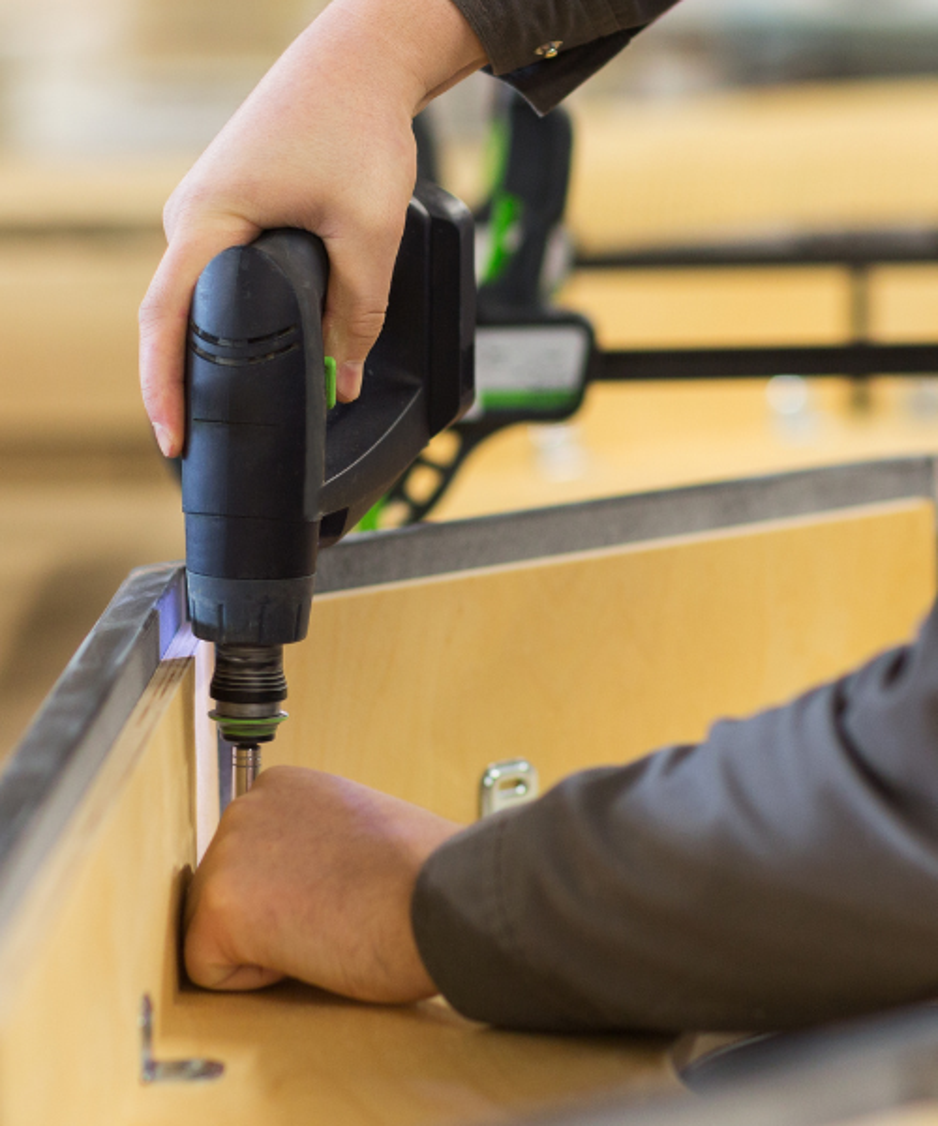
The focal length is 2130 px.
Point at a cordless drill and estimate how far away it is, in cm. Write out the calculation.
Position in the image: (301, 441)
Edge pixels: (233, 791), (424, 182)
Size in the image = sqrt((424 - 233)^2 + (791 - 182)^2) = 638 px
Actual size: about 22.5 cm
Distance = focal length * actual size / size in the image = 2130 * 22.5 / 638 = 75.1 cm
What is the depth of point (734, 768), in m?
0.666
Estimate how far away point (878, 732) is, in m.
0.638
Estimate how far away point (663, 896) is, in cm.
65.6
